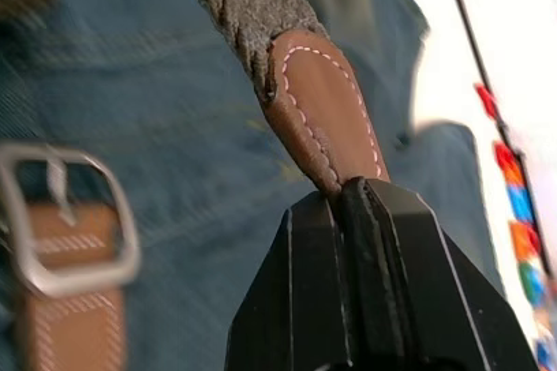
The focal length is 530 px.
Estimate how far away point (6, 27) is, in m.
0.17
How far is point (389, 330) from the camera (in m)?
0.06
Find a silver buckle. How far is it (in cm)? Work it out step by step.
Location: (77, 280)
Opposite edges: (51, 146), (86, 290)
Apparent size = √((86 − 51)² + (290 − 146)²) = 148 px
Actual size ≈ 4.6 cm
Distance from the camera = focal length × actual size / apparent size = 530 × 4.6 / 148 = 16.5 cm
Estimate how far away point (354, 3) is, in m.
0.36
